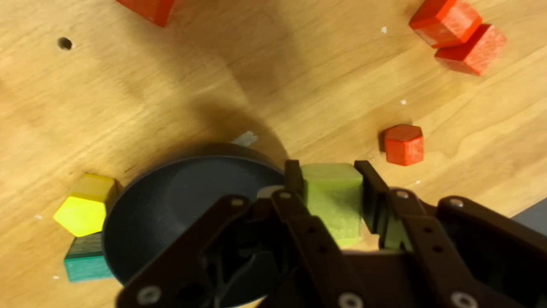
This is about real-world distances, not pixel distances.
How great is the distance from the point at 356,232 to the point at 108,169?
0.23m

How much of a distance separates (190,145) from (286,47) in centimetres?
12.2

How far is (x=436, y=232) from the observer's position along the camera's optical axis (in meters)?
0.10

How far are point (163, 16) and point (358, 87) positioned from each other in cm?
18.1

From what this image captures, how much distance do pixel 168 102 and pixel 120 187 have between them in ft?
0.31

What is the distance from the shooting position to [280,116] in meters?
0.30

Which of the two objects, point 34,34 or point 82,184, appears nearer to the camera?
point 34,34

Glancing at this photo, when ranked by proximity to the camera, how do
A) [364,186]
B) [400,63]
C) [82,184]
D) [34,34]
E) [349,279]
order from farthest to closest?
1. [400,63]
2. [82,184]
3. [34,34]
4. [364,186]
5. [349,279]

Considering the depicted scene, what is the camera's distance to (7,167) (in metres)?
0.26

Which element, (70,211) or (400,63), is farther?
(400,63)

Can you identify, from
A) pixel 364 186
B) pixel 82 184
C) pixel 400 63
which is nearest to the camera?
pixel 364 186

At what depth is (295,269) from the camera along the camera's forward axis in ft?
0.28

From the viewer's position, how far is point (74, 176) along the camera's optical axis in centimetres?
27.7

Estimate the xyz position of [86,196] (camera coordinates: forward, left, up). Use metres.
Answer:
(0.249, 0.150, -0.032)

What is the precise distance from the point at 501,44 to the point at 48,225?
43.7 cm

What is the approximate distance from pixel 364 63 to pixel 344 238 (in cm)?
19.7

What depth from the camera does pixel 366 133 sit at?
1.070 feet

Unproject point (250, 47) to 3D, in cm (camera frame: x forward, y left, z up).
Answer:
(26.4, 2.0, 9.1)

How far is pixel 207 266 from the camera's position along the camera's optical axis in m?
0.09

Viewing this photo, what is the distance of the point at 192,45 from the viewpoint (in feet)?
0.83

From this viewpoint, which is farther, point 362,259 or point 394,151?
point 394,151

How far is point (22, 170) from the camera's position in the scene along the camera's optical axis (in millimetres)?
265

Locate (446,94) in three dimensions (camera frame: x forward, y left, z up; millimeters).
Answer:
(328, -179, 64)
